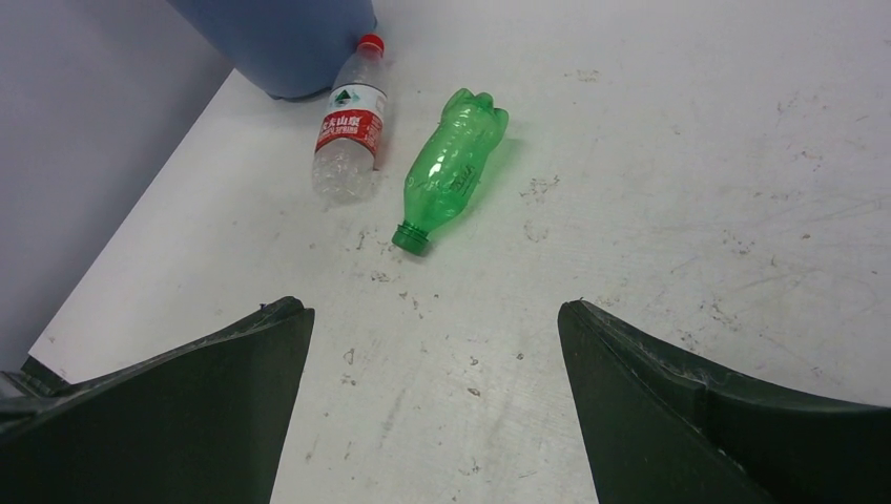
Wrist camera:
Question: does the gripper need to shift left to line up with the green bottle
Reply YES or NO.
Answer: NO

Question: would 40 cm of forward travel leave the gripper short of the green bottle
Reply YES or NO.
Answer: NO

